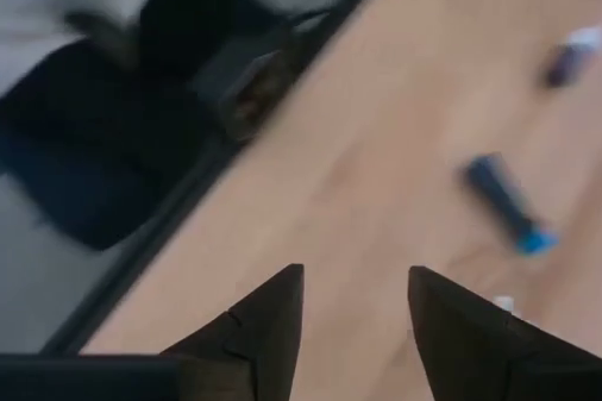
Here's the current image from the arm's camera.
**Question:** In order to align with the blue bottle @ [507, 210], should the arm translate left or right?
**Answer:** right

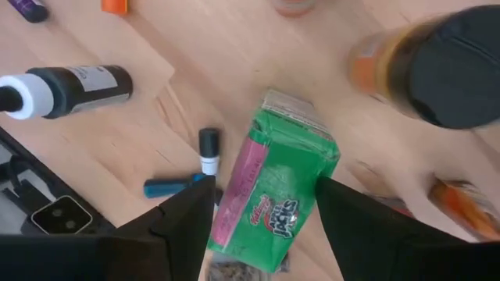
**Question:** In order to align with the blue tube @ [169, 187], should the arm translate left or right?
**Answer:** left

